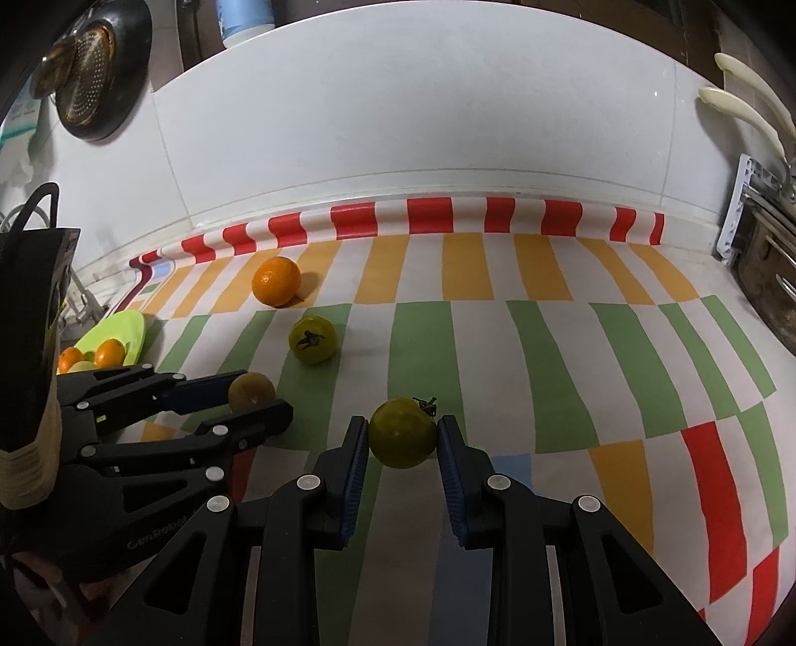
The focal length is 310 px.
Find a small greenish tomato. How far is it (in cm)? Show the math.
Location: (313, 337)
Edge pixels: (304, 317), (321, 361)
Apparent size = √((321 - 304)² + (361 - 317)²) = 47 px
True size ≈ 2.8 cm
Depth = focal length · true size / apparent size = 310 · 2.8 / 47 = 18.5 cm
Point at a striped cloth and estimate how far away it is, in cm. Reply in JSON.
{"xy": [612, 371], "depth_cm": 15.5}
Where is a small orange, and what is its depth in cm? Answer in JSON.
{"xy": [277, 279], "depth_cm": 21.1}
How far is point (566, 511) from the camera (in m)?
0.064
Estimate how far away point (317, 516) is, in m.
0.066
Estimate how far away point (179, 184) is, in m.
0.267
